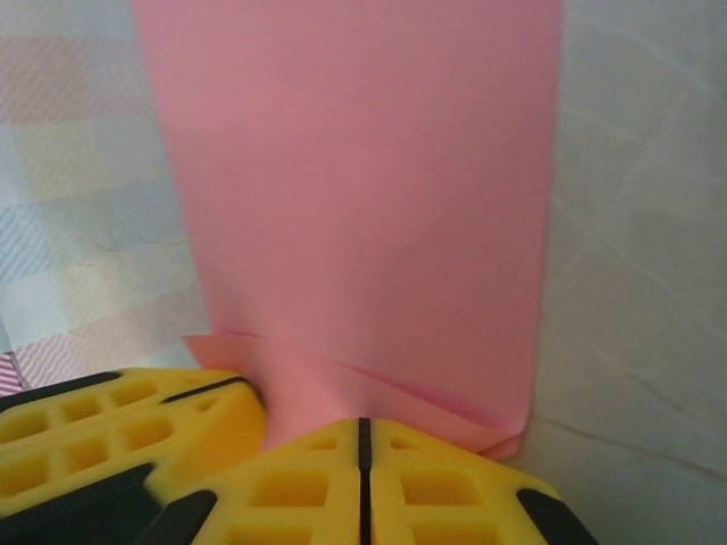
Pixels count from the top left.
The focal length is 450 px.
> The spot at (80, 265) vs the spot at (511, 221): is the first one farther from the camera? (Y/N)
Y
> Compute the depth of the spot at (404, 202) in camera coordinates.
about 7.3cm
> Need to know the nearer one: the spot at (138, 147) or the spot at (368, 444).
the spot at (368, 444)
> What's the range from the camera to the spot at (50, 340)?
about 32.8cm
